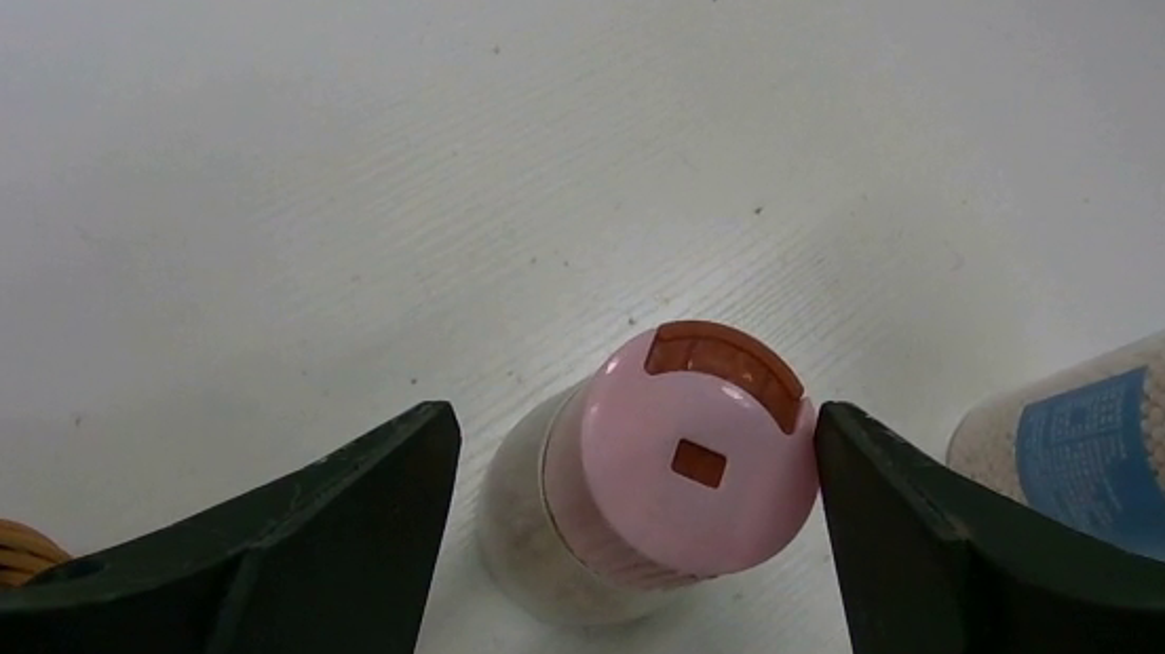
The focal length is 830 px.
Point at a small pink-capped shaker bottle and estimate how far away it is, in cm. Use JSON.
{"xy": [663, 475], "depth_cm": 13.9}
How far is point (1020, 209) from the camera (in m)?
0.303
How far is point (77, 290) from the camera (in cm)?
24.4
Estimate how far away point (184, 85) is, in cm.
26.7
